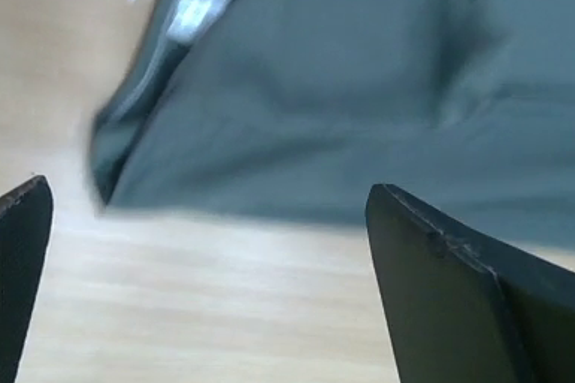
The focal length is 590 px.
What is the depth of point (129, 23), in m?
0.284
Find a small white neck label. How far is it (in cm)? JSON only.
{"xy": [200, 5], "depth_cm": 29.1}
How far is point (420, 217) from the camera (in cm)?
11.6
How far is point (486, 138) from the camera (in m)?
0.351
